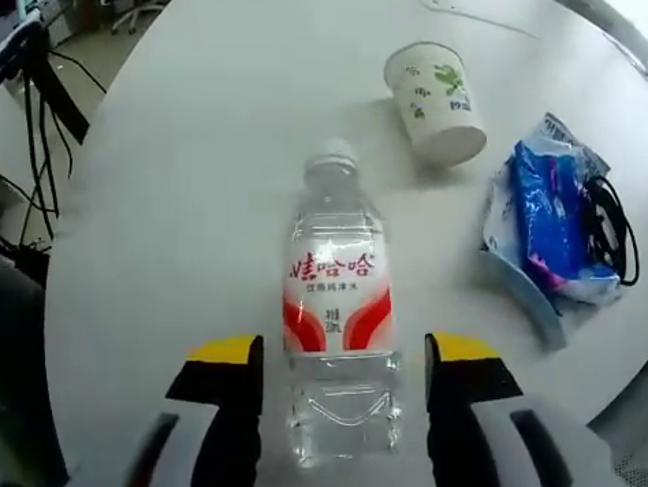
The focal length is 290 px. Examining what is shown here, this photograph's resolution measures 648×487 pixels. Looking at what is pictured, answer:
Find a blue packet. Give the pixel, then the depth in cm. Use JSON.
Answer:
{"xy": [552, 220], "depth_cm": 16.8}

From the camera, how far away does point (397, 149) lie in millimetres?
208

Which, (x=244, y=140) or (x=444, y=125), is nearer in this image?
(x=444, y=125)

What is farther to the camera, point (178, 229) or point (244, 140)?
point (244, 140)

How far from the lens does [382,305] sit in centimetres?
11.3

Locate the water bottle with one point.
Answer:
(339, 309)

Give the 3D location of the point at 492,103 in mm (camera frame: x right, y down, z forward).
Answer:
(178, -145, 240)

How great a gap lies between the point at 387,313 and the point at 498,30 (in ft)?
1.689

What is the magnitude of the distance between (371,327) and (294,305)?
3.2 cm

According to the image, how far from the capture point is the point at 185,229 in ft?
0.590

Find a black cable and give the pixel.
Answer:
(613,227)

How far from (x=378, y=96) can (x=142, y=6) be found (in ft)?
10.075

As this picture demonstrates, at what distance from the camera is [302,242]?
12.5 cm

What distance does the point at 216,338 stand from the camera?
157 mm

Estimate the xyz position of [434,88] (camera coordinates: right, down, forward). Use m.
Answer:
(0.072, -0.101, 0.160)

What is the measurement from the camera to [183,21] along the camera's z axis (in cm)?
29.3

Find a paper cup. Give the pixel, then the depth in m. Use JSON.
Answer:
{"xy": [435, 103], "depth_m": 0.158}

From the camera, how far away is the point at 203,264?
0.565 feet

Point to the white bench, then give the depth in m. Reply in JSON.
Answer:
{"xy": [200, 133], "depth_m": 0.210}

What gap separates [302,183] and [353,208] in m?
0.073

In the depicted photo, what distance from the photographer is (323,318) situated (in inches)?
4.40

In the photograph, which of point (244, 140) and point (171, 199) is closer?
point (171, 199)
